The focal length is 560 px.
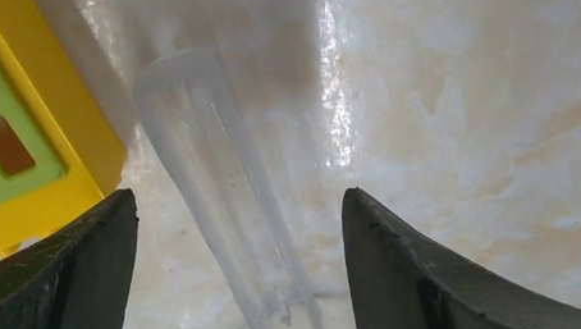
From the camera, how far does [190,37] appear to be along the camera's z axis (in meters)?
0.166

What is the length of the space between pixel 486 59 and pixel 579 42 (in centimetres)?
3.1

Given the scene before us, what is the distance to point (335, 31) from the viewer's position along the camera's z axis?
171 millimetres

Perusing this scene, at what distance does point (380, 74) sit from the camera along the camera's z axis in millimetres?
180

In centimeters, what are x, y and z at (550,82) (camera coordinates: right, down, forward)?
(8.7, -2.8, 18.9)

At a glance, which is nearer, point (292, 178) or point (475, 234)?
point (292, 178)

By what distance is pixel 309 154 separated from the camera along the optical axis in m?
0.191

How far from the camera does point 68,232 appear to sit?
0.108m

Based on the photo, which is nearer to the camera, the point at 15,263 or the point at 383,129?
the point at 15,263

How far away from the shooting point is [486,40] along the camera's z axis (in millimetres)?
178

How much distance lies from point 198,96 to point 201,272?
0.071 m

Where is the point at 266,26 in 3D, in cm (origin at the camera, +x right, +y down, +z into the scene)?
(-0.7, -4.2, 16.7)

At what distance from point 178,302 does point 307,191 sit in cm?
6.9

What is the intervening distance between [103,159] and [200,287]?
74 mm

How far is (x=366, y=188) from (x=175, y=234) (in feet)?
0.232

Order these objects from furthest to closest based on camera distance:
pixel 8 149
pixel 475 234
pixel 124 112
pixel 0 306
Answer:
1. pixel 475 234
2. pixel 124 112
3. pixel 8 149
4. pixel 0 306

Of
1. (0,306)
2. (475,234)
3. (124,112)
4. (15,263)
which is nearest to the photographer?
(0,306)

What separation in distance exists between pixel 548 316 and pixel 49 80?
0.424 feet

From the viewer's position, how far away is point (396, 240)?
107mm

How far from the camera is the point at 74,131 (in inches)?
5.88

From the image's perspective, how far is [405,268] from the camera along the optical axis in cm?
9.4

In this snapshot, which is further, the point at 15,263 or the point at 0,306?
the point at 15,263

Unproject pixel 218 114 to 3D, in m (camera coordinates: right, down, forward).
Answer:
(-0.024, -0.016, 0.180)
